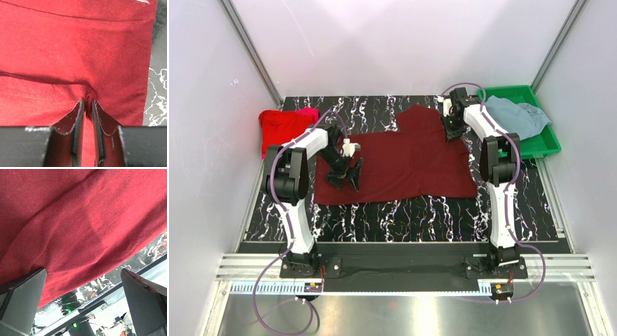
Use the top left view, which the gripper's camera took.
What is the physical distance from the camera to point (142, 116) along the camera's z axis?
16.6 centimetres

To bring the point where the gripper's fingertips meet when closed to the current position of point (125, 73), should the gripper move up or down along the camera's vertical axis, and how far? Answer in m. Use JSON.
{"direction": "up", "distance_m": 0.032}

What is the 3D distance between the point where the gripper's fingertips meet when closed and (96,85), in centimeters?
2.2

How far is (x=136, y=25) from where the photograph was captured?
0.123 metres

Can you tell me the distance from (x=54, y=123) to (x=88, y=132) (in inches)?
4.11

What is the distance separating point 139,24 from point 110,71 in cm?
5.2

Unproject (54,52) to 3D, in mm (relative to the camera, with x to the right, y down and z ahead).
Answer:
(-30, -32, 145)

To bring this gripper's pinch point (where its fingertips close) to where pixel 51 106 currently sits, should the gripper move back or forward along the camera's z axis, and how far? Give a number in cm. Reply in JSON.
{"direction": "forward", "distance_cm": 2.2}

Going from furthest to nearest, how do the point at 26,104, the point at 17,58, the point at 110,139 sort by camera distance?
the point at 26,104 > the point at 17,58 > the point at 110,139

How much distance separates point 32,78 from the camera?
0.162 m

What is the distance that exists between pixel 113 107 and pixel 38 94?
9.1 centimetres

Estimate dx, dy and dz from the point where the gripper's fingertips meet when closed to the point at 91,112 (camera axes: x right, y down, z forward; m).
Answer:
(0.005, 0.012, 0.006)

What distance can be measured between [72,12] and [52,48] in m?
0.040

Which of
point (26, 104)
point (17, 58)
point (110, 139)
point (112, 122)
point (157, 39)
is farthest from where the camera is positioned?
point (26, 104)

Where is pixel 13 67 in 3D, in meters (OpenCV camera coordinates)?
(-0.080, -0.019, 0.159)

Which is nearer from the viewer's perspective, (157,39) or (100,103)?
(157,39)

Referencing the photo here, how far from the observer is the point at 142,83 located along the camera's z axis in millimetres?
147

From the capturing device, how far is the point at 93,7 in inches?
4.78

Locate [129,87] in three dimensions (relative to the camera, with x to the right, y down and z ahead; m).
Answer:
(0.052, 0.004, 0.150)

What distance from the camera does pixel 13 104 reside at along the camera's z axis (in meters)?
0.177

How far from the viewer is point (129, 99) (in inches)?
6.16

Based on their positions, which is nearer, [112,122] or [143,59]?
[112,122]

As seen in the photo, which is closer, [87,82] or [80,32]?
[80,32]

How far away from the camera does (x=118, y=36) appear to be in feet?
0.425

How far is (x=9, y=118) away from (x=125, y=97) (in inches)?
6.23

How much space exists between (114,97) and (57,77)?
0.229 feet

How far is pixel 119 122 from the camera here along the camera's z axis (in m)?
0.084
